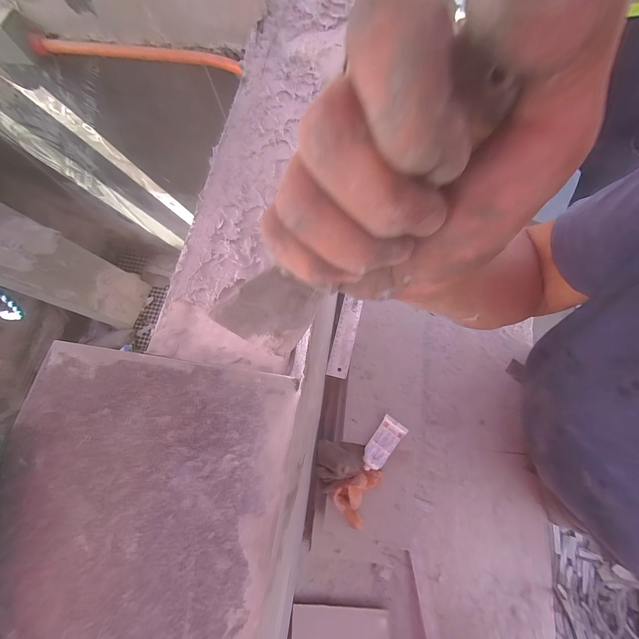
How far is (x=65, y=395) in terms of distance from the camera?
0.745 ft

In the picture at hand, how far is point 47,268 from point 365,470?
1.392 metres

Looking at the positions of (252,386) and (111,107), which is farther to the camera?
(111,107)

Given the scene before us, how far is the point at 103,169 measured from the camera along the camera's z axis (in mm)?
1035

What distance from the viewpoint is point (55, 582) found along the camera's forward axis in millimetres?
188

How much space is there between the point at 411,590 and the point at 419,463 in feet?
0.712

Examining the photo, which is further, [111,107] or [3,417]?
[3,417]

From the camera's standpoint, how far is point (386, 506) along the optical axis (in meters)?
0.499

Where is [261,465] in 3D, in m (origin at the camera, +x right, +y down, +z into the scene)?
(-0.041, 0.104, 0.202)

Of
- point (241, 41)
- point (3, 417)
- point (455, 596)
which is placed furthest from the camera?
point (3, 417)

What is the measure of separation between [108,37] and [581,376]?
100.3 cm

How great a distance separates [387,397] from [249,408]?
14.78 inches

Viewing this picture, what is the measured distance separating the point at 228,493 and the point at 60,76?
41.53 inches

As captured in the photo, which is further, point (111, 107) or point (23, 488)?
point (111, 107)

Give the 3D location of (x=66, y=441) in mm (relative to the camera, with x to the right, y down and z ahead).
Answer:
(-191, 93, 215)

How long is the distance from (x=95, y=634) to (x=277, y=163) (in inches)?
16.14

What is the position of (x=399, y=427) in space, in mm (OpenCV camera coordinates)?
(142, 191, 505)

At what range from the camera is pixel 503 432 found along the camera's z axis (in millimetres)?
585

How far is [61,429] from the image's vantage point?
0.218m

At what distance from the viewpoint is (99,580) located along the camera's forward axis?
0.612 ft

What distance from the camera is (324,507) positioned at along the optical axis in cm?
50.7

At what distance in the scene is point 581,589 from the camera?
107.9 centimetres

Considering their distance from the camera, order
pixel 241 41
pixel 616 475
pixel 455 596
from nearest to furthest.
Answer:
pixel 616 475 → pixel 455 596 → pixel 241 41
